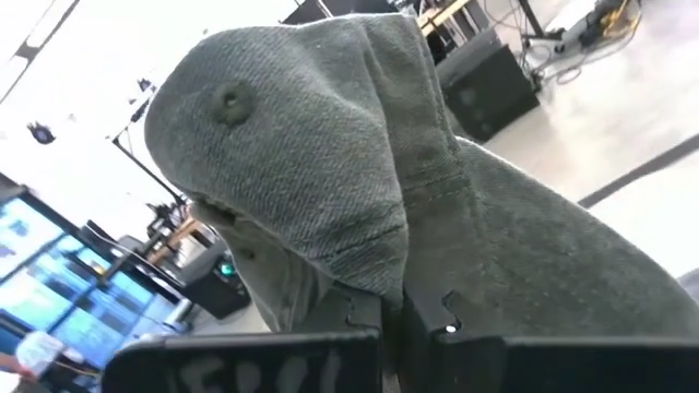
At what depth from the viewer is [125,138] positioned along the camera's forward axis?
11.711 ft

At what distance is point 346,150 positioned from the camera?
3.28 inches

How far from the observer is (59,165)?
3.751 meters

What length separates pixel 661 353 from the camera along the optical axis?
0.036 meters

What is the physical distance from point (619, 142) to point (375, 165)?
2.085 meters

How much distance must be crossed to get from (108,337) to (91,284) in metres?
0.629

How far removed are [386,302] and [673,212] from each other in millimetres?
1671

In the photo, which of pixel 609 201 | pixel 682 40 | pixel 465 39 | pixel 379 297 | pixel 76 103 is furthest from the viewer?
pixel 76 103

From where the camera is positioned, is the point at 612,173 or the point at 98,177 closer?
the point at 612,173

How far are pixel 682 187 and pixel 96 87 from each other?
4.388m

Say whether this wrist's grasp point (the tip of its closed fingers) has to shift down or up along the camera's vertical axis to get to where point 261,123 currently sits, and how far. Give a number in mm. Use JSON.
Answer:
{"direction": "up", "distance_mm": 37}

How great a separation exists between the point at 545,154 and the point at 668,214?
0.770 metres

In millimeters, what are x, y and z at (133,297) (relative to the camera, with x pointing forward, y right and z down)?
(4066, -2540, 1135)

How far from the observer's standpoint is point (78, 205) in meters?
3.917

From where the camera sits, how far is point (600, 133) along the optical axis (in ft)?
5.979

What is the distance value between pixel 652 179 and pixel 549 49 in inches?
67.50

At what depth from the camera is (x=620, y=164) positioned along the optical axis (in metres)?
1.601

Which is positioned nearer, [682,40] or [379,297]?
[379,297]

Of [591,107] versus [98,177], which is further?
[98,177]

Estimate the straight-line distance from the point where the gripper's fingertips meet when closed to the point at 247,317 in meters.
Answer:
3.210

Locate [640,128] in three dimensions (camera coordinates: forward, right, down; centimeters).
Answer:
(168.0, 138.4, -34.4)

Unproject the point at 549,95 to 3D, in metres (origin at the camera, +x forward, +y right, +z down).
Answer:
(2.383, 1.340, -0.708)

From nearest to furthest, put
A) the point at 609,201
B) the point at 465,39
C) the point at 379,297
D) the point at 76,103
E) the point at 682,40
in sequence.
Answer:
the point at 379,297 → the point at 609,201 → the point at 682,40 → the point at 465,39 → the point at 76,103

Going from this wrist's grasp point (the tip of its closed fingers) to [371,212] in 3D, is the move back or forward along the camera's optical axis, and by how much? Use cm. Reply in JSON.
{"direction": "back", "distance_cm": 2.8}

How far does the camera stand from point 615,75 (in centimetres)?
208.1

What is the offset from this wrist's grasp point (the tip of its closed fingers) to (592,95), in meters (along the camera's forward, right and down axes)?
(1.982, 1.424, -0.642)

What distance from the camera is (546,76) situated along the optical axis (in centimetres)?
257.7
